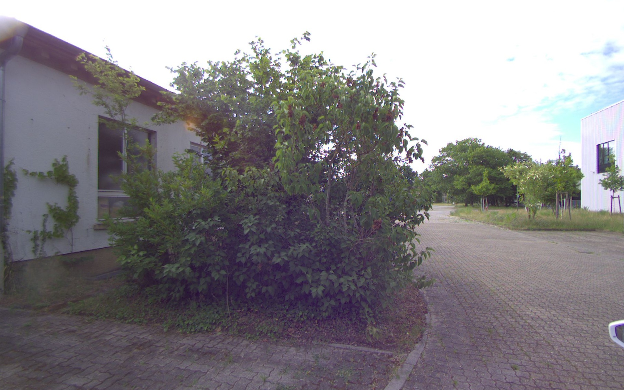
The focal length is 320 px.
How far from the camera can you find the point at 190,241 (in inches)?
151

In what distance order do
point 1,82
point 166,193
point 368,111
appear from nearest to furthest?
point 368,111
point 166,193
point 1,82

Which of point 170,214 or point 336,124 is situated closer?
point 336,124

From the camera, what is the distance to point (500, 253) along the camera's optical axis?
1018 cm

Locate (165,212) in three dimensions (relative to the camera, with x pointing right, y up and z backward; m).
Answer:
(-1.99, -0.19, -4.28)

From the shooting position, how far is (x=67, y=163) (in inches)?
241

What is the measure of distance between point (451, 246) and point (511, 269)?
13.0 ft

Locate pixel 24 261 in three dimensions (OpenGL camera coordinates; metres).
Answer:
(-4.90, -1.03, -5.40)

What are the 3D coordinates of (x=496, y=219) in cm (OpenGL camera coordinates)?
(1321, -151, -2318)

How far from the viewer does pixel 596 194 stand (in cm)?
4707

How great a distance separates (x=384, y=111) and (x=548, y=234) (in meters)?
16.9

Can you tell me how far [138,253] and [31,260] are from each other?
2.55 metres

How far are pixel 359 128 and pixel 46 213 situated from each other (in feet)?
19.6

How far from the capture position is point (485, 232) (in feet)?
55.1

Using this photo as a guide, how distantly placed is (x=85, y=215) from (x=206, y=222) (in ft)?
12.6

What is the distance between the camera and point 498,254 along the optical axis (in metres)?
9.59

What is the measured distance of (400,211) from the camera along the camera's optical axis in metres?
3.81

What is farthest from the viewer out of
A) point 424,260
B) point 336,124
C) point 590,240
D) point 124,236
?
point 590,240

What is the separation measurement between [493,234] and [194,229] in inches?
620

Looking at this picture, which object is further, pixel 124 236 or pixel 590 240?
pixel 590 240

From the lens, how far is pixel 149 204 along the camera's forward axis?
4.55 meters

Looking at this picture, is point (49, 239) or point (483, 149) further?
point (483, 149)

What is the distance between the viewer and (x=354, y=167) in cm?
346
